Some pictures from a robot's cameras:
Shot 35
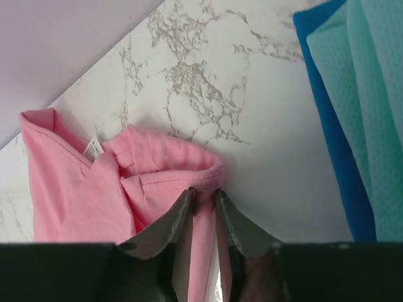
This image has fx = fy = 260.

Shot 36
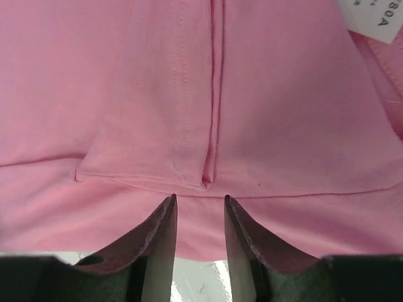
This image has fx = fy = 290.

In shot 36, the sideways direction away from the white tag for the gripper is left.
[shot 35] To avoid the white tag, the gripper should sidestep right.
